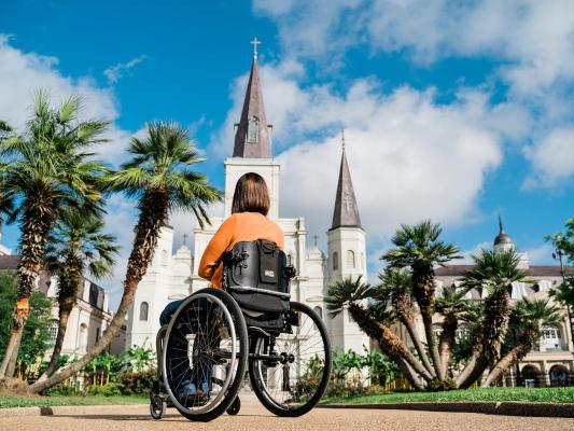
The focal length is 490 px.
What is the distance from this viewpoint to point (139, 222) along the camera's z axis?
14.7 meters

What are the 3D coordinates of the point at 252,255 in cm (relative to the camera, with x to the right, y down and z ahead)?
(-27, 32, 381)

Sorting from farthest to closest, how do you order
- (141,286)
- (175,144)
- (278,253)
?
(141,286) > (175,144) > (278,253)

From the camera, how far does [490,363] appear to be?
54.2ft

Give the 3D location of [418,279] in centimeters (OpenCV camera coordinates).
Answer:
(470, 229, 1738)

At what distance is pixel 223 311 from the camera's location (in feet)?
11.4

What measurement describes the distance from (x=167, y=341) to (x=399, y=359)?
14.7 m

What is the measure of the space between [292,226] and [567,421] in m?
37.8

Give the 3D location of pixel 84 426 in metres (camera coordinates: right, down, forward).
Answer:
(-1.44, 1.50, 3.47)

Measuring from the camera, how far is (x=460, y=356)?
28.2 metres

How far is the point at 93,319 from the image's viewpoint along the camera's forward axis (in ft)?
172

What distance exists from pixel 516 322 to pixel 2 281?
32.6m

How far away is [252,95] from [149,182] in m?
34.4

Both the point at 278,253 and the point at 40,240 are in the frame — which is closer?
the point at 278,253

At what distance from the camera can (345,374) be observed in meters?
27.1

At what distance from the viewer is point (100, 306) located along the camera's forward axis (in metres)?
56.2

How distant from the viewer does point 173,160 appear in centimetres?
1528

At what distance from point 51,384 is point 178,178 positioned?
6883 millimetres

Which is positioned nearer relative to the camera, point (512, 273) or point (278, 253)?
point (278, 253)

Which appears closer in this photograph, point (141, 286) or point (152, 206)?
point (152, 206)

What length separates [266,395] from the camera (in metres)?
4.09

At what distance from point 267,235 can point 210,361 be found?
110cm

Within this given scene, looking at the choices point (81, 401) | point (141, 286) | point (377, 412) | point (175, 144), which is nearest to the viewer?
point (377, 412)
